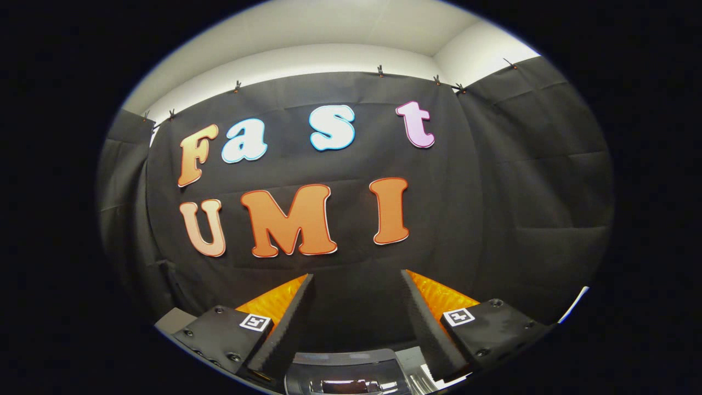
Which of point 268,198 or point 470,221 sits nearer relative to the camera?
point 268,198

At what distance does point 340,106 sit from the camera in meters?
0.716

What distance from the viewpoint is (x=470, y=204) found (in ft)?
2.620

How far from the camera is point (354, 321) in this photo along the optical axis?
0.751 m

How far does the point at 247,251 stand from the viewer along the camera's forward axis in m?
0.681

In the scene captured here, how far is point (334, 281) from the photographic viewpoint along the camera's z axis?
731 mm

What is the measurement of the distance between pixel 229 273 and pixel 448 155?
129.6cm

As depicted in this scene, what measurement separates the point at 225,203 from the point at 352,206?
0.577 m

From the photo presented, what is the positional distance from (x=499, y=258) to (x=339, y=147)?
1.030 m

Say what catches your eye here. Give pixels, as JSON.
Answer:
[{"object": "black cloth wall", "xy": [510, 191]}]

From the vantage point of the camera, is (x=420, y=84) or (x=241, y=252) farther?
(x=420, y=84)

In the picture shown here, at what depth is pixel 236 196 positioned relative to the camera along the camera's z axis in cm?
66.4

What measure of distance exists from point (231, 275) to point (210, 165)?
63.3cm

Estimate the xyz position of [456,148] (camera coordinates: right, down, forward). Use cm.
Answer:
(52.4, -33.4, 78.7)

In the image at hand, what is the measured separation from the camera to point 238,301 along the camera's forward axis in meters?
0.684

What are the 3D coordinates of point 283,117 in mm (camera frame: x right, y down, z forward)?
(-333, -464, 688)

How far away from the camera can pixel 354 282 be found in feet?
2.435
